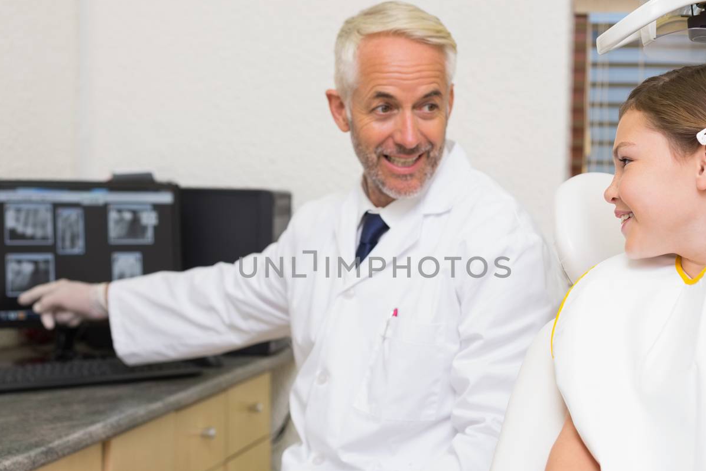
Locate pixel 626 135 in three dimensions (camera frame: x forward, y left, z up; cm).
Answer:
(110, -36, 13)

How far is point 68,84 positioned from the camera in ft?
8.21

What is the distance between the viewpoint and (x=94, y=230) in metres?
2.11

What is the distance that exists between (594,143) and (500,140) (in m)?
0.27

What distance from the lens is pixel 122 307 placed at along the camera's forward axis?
1.94m

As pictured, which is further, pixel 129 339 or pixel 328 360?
pixel 129 339

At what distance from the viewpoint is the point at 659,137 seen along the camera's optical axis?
1068 millimetres

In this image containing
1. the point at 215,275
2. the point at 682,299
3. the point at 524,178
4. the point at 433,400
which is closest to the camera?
the point at 682,299

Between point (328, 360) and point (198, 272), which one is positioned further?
point (198, 272)

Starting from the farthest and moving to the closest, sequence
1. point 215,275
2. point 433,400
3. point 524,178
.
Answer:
point 524,178 → point 215,275 → point 433,400

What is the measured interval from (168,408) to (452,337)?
63cm

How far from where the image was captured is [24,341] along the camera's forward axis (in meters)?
2.35

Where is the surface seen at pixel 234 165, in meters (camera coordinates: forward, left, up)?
(2.47, 0.34, 0.20)

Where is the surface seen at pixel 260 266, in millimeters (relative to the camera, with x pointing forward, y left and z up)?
(1901, 208, -71)

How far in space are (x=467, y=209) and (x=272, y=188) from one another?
944 millimetres

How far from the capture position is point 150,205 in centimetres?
215

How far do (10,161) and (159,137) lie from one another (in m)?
0.42

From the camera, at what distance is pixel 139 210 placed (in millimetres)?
2140

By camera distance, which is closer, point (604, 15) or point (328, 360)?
point (328, 360)

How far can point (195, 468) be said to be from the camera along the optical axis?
6.48 ft

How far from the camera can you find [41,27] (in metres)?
2.36

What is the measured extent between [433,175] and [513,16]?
2.60 feet

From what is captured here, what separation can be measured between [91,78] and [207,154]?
0.42 meters
